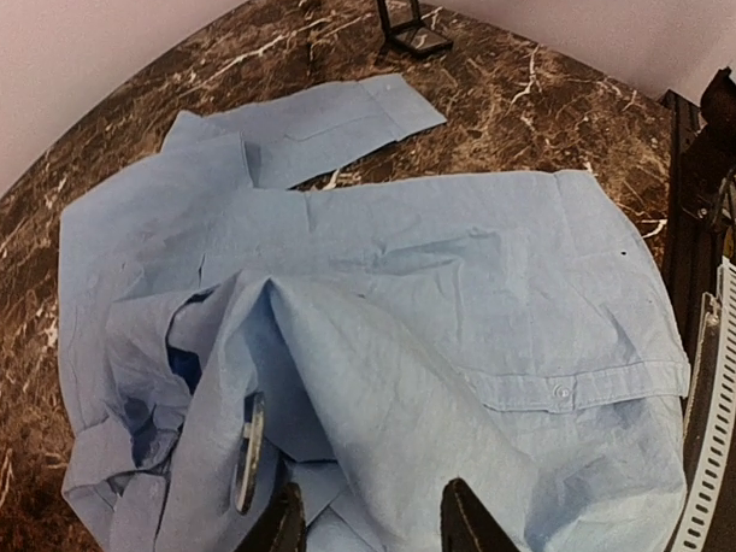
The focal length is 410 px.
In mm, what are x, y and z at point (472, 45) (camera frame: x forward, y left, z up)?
(523, -152, 334)

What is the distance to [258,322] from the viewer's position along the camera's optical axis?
12.5cm

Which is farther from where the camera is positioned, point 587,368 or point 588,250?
point 588,250

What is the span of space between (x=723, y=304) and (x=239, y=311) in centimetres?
46.5

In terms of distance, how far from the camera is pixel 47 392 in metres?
0.271

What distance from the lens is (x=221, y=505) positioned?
5.11 inches

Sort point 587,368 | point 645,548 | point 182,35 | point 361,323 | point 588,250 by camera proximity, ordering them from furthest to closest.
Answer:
1. point 182,35
2. point 588,250
3. point 587,368
4. point 645,548
5. point 361,323

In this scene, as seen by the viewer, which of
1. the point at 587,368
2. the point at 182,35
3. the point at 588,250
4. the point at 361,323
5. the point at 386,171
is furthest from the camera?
the point at 182,35

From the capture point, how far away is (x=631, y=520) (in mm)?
195

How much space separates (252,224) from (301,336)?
9.67 inches

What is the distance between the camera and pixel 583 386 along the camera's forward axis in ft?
0.909

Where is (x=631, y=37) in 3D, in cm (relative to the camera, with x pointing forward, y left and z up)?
(50.2, -43.2, 38.9)

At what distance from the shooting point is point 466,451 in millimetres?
180

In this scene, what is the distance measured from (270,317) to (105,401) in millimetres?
203

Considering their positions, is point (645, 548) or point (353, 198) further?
point (353, 198)

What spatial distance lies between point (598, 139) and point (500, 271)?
25.9 cm

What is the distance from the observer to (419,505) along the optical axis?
15.3 cm

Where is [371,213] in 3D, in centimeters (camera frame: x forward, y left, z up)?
(35.4, -0.3, 5.3)

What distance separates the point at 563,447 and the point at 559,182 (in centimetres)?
26.1

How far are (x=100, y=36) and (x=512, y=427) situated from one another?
660mm

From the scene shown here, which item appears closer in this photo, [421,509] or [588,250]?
[421,509]

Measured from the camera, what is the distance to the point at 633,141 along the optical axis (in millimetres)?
440

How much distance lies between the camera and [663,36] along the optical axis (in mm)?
467
